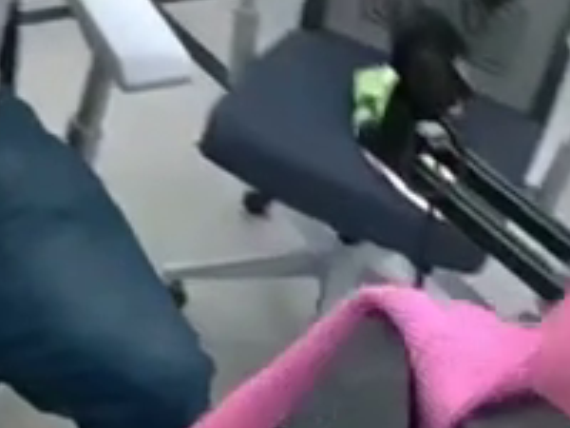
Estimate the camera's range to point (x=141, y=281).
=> 99.3 centimeters
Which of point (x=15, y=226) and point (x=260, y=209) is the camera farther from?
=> point (x=260, y=209)
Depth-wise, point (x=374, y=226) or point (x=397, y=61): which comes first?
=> point (x=397, y=61)
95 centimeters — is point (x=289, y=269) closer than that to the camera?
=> no
